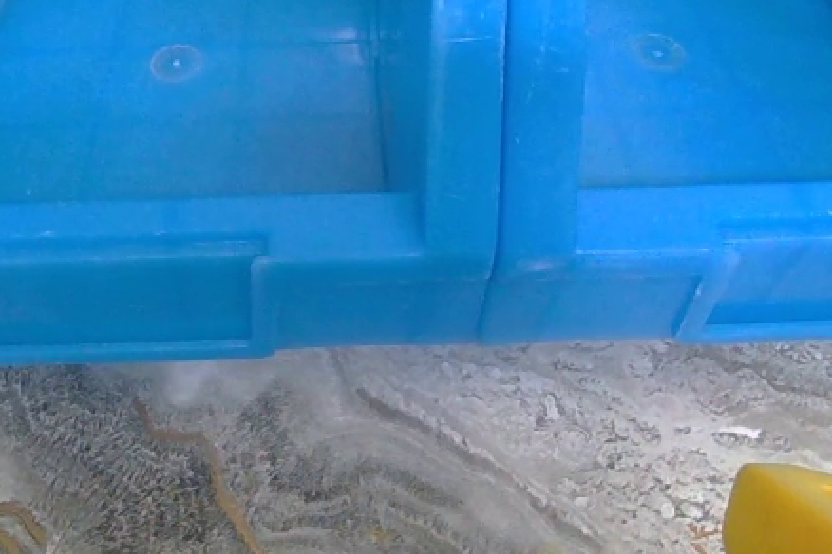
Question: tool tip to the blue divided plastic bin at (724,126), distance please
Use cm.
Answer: Distance is 17.8 centimeters.

